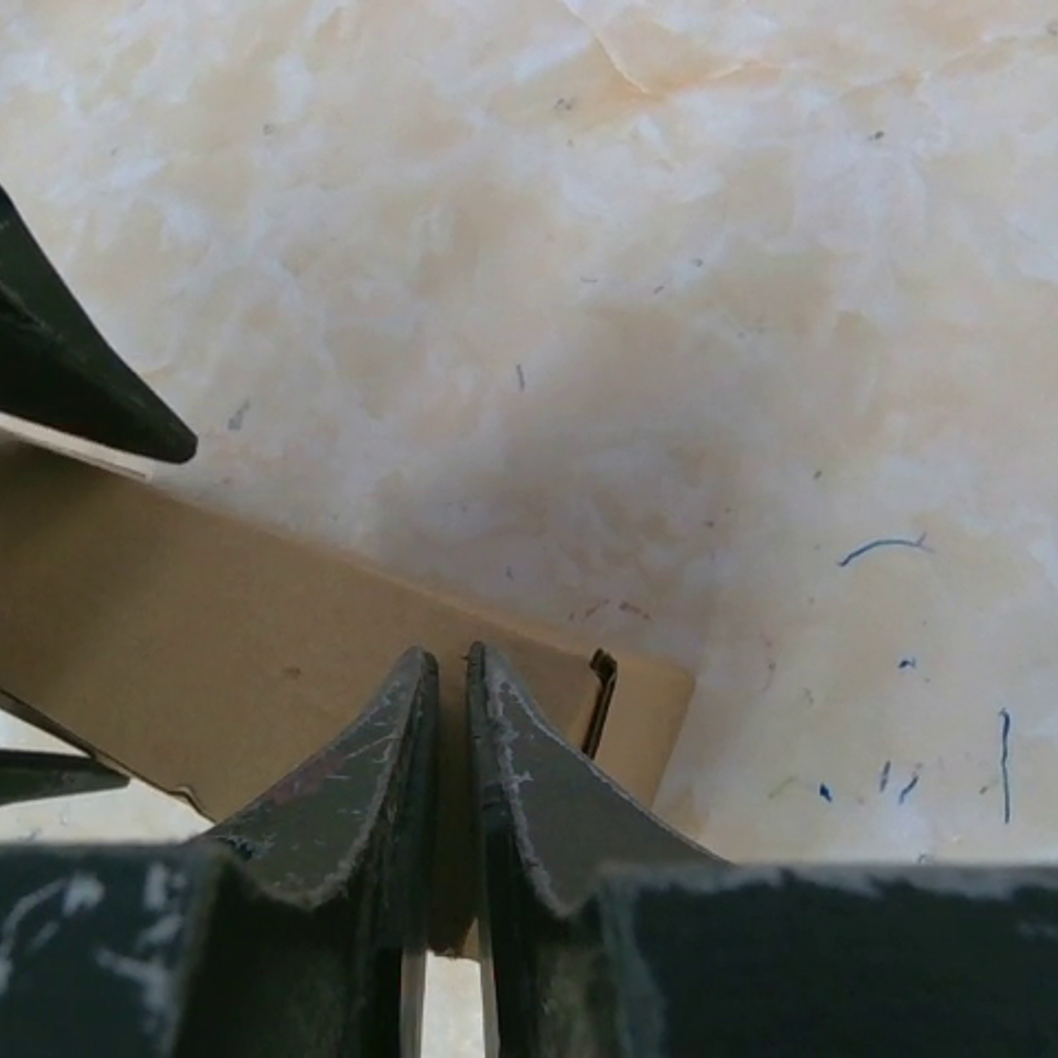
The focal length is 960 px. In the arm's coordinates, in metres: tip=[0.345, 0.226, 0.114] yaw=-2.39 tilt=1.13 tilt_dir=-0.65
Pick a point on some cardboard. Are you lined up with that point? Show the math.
Cardboard: pixel (190, 640)
Going straight down, the gripper lands at: (594, 703)
Error right in the picture ≈ -0.047 m
Error up in the picture ≈ 0.005 m
Picture right, in the arm's axes = (cos(yaw), sin(yaw)) = (cos(-2.39), sin(-2.39)) = (-0.731, -0.683)
Picture up, in the arm's axes = (-sin(yaw), cos(yaw)) = (0.683, -0.731)
Move = error right × picture right + error up × picture up = -0.047 × (-0.731, -0.683) + 0.005 × (0.683, -0.731) = (0.038, 0.028) m
Goal = tip + move = (0.345, 0.226) + (0.038, 0.028) = (0.383, 0.254) m
Length of the move = √(0.038² + 0.028²) = 0.047 m
Lined up (within 0.02 m)? 0.047 ≥ 0.02, so no
